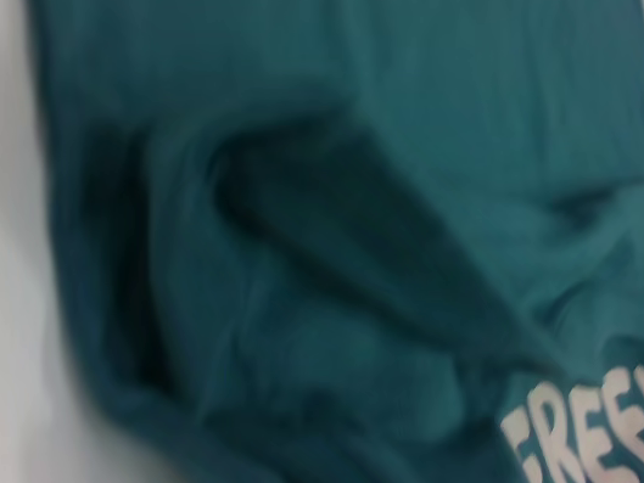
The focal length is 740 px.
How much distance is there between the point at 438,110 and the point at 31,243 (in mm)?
221

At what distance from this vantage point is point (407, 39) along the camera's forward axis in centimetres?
34.4

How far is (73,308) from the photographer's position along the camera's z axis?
189mm

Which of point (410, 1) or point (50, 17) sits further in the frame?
point (410, 1)

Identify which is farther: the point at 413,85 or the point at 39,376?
the point at 413,85

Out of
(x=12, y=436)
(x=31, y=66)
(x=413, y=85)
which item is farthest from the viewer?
(x=413, y=85)

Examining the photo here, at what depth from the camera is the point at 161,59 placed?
9.17 inches

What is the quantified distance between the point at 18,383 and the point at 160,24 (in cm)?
12.1

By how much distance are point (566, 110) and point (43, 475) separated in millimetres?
378

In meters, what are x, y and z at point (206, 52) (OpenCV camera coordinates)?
(-0.038, -0.062, 0.248)

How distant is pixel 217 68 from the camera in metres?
0.25

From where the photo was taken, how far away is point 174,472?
19.8 cm

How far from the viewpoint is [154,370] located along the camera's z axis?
0.21 m

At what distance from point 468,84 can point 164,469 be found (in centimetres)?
25.5

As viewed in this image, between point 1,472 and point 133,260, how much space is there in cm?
6.6

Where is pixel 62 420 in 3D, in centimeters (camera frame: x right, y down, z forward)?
(-6.3, 4.4, 17.9)

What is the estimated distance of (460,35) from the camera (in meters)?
0.38

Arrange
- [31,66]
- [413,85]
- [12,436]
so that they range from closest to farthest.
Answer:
1. [12,436]
2. [31,66]
3. [413,85]

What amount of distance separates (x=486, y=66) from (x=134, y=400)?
0.904ft

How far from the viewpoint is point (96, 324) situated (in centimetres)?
19.3

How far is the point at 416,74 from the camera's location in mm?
346

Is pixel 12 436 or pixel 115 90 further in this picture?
pixel 115 90

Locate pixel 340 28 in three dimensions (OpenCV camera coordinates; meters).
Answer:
(0.007, -0.086, 0.304)
